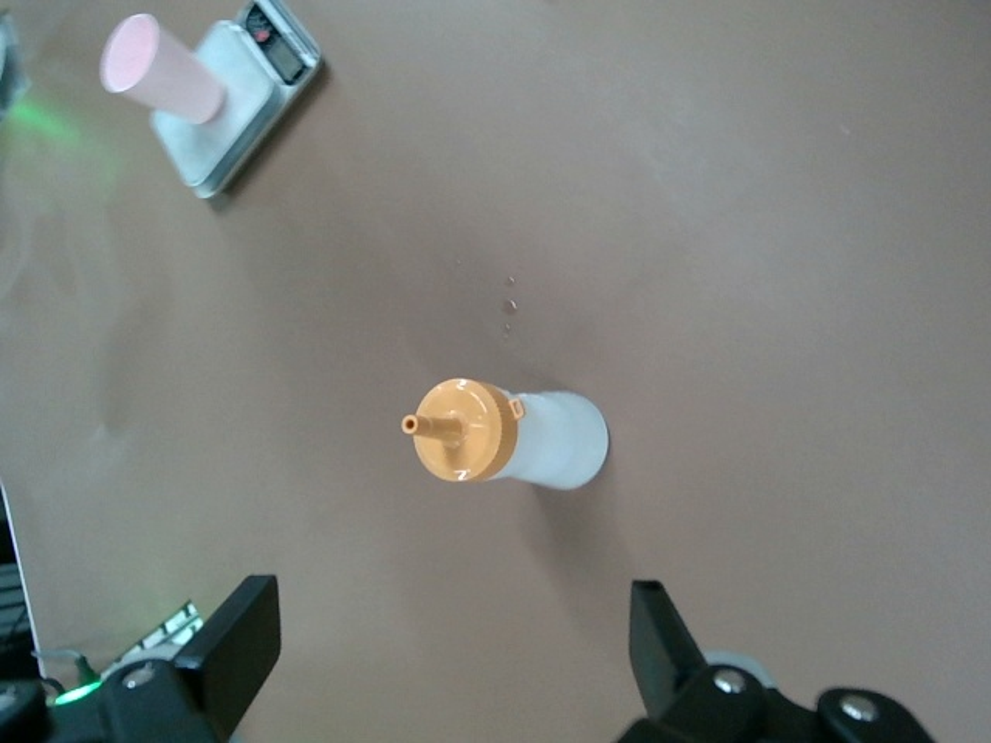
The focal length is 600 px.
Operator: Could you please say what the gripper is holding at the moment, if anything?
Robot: The gripper is not holding anything, as its black fingers are open with nothing between them.
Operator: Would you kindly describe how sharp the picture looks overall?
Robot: The picture is slightly soft and hazy, but the main objects are still easy to make out.
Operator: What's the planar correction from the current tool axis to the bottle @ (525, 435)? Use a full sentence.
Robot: The planar move that aligns the end effector with the bottle @ (525, 435) is 2.6 cm to the right and 0.9 cm up.
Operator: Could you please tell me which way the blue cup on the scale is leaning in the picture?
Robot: The cup on the scale is actually pink, and its open end points toward the upper left of the picture.
